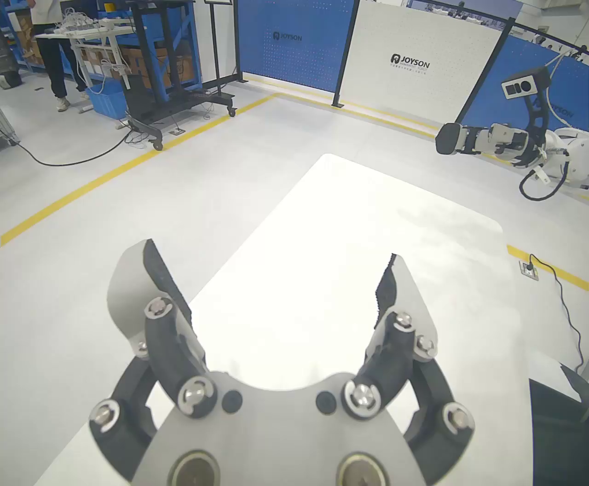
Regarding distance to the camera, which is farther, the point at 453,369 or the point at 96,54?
the point at 96,54

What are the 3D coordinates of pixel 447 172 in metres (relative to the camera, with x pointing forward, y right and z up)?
(1.983, 1.543, 0.697)

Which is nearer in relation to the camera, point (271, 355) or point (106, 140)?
point (271, 355)

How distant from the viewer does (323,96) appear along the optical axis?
289.1 centimetres

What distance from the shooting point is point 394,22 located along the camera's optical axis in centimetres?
204.0

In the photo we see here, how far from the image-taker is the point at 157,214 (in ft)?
4.37

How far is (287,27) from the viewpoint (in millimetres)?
2515

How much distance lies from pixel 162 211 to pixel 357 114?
262.1cm

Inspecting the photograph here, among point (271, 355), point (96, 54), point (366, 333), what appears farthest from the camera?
point (96, 54)

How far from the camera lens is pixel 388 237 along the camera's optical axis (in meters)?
0.53

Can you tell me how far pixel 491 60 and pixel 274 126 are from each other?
220.1 cm

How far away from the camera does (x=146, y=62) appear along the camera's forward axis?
1.73 m

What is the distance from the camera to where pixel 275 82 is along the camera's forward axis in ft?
10.02

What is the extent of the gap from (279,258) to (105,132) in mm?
2495

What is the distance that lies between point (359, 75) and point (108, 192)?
114.41 inches

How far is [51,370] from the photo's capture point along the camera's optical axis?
0.77 meters

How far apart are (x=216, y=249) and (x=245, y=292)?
0.86 meters

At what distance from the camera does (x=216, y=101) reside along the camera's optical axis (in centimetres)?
228.7

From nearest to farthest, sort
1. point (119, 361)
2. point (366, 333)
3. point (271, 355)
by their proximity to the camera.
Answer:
point (271, 355) → point (366, 333) → point (119, 361)

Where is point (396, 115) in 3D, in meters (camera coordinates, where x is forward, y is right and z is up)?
(2.628, 1.415, 1.622)

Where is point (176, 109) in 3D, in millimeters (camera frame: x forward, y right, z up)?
(2038, -1007, 1314)

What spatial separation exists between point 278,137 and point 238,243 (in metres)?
1.39

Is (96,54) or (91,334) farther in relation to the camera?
(96,54)
